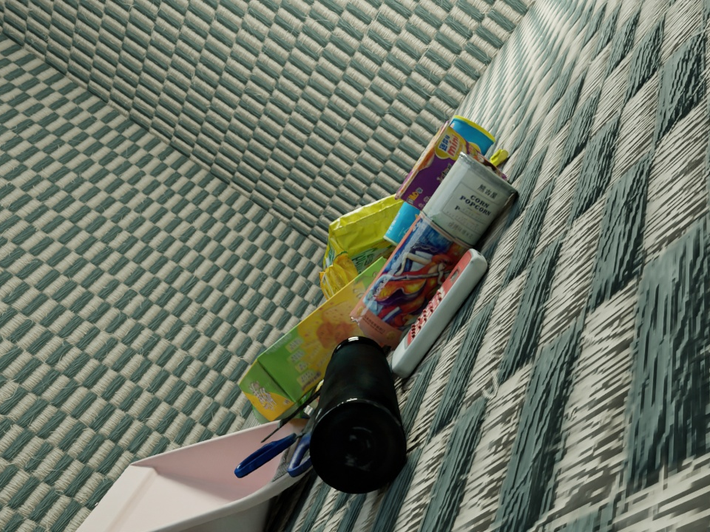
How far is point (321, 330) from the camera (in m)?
0.82
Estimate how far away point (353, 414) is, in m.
0.56
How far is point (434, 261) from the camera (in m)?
0.69
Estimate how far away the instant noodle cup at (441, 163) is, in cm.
79.0
